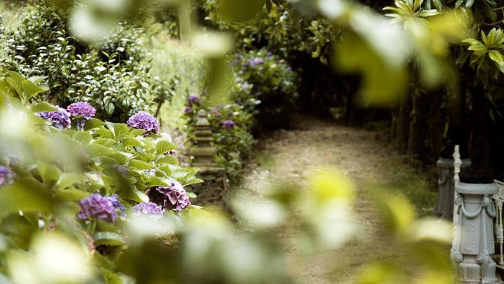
Question: Next: depth of the lilac hydrangea bloom near (169, 196) minus depth of the spot at (391, 232). Use m. Round it.
Answer: 1.3

Question: Find the depth of the spot at (197, 236). Use m. Round it.
Answer: 2.5

Question: From the camera's point of view, is the flower cluster near (101, 207) or the spot at (229, 236) farther away?
Answer: flower cluster near (101, 207)

Question: Checking: how far is the spot at (253, 208) from my camera right now in m? Round it.
Answer: 2.5

Question: How far is the spot at (229, 236) away from the lilac hydrangea bloom near (169, 196) in m? Round it.
Answer: 1.4

